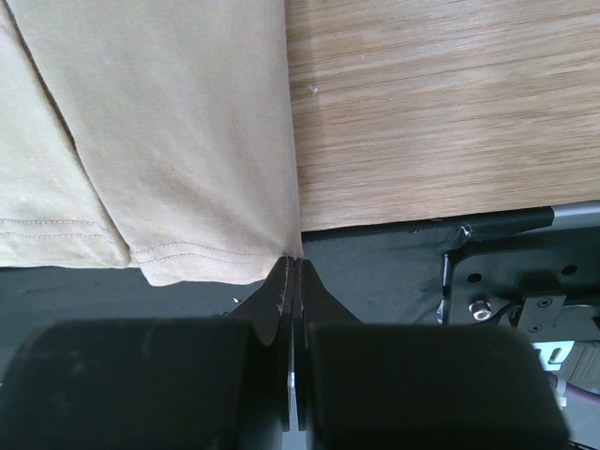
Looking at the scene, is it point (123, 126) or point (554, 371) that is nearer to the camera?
point (123, 126)

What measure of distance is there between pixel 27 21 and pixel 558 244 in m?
0.214

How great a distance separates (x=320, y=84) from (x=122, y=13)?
6.6cm

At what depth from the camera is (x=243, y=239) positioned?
158 mm

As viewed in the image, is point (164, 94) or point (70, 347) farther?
point (164, 94)

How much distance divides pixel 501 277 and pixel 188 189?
0.145 m

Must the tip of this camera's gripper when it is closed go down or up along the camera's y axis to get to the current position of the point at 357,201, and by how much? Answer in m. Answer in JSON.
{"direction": "up", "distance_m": 0.028}

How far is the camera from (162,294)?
0.650 ft

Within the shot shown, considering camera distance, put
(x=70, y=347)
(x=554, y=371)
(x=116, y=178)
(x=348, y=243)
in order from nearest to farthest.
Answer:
(x=70, y=347) → (x=116, y=178) → (x=348, y=243) → (x=554, y=371)

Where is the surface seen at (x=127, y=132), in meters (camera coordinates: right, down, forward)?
(-0.065, -0.034, 0.136)

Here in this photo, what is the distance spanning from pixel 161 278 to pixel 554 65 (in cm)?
17.9

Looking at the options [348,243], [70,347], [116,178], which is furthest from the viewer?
[348,243]

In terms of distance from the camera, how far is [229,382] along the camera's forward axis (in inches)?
1.32

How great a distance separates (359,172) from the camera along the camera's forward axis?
148 mm

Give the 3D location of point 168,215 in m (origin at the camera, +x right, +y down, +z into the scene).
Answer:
(-0.056, -0.004, 0.155)

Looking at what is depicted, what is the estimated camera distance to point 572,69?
12.0 centimetres

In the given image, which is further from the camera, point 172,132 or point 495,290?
point 495,290

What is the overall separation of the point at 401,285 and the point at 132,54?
15.1 cm

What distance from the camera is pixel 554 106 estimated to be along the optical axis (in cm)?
12.8

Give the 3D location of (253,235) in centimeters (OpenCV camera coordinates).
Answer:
(-2.0, 0.5, 15.6)

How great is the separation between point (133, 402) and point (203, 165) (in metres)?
0.119

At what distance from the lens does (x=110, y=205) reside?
0.154m

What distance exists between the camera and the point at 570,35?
0.374ft

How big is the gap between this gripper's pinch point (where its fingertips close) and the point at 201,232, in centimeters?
4.4

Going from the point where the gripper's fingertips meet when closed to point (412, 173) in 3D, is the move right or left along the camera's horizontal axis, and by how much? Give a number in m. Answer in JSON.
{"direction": "right", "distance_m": 0.047}

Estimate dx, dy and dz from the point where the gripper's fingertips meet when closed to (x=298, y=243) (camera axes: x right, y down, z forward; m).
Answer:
(0.002, -0.010, 0.003)

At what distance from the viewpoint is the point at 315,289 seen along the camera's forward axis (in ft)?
0.353
